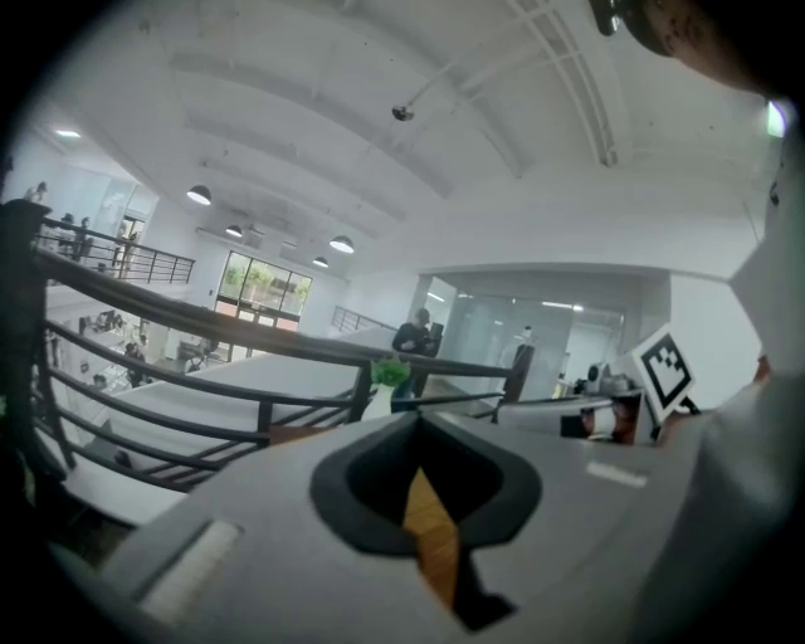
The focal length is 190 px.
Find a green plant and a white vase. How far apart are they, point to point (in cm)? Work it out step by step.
Green plant: pixel (386, 372), depth ≈ 61.4 cm
White vase: pixel (379, 408), depth ≈ 62.1 cm
Offset across the image ≈ 13.7 cm
Depth offset = 62.1 - 61.4 = 0.7 cm
Distance = √(offset across the image² + depth offset²) = √(13.7² + 0.7²) = 13.7 cm
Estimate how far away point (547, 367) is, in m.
3.197
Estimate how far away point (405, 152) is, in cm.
259.4
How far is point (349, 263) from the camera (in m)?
6.777
